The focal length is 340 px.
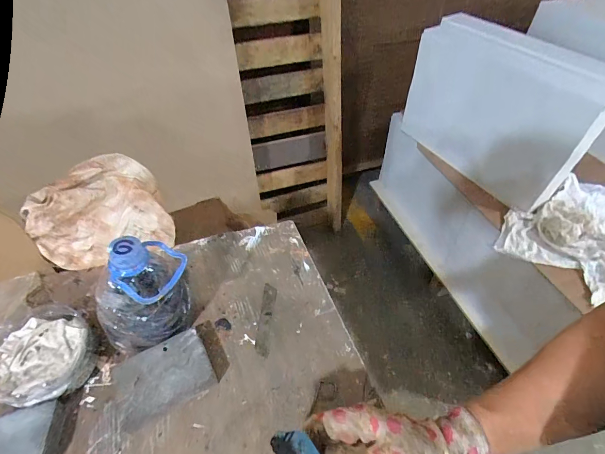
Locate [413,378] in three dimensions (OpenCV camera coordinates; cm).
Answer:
(42.1, 57.2, 128.5)

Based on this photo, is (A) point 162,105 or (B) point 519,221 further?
(A) point 162,105

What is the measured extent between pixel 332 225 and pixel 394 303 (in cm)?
48.7

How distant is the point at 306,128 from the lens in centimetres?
142.1

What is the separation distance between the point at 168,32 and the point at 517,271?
124.3 cm

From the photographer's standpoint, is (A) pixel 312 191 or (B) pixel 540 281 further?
(A) pixel 312 191

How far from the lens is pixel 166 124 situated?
1232 millimetres

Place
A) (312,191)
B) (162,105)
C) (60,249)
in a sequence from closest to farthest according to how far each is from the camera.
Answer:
(60,249)
(162,105)
(312,191)

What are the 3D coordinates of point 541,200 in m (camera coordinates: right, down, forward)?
(0.756, -0.084, 1.076)

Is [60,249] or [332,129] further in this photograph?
[332,129]

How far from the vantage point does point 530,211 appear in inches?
42.21

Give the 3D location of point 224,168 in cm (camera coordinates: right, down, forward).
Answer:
(-32.3, -24.1, 139.9)

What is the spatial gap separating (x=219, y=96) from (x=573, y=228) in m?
1.15

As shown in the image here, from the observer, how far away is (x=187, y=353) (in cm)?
38.7

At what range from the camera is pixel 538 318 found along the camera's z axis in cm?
107.7

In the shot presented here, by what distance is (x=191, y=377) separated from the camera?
1.215 feet

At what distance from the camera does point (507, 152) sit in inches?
46.74

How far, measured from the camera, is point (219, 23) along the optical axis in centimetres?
89.1

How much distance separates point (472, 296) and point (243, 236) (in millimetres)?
975

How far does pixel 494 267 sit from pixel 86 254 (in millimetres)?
1119

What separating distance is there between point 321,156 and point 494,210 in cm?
77.6

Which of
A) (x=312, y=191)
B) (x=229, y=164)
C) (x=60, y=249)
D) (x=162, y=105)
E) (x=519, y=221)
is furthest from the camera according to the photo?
(x=312, y=191)

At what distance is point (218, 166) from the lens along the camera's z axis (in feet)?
4.61
